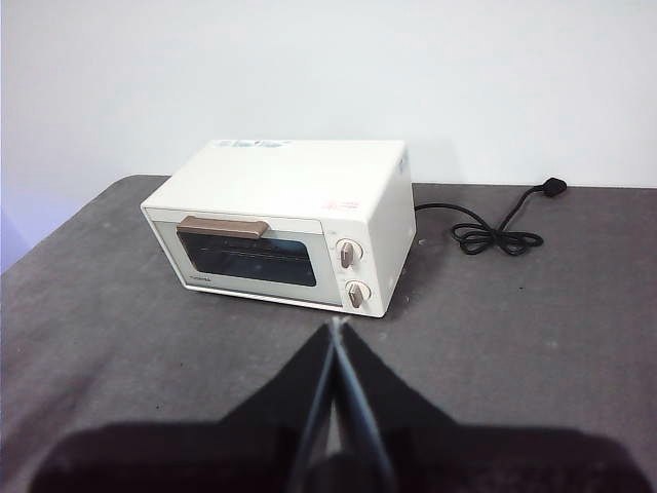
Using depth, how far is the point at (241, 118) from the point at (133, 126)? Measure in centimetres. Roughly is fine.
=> 29 centimeters
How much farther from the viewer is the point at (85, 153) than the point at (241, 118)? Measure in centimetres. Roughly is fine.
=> 21 centimeters
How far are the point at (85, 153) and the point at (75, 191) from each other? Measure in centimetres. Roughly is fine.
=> 16 centimeters
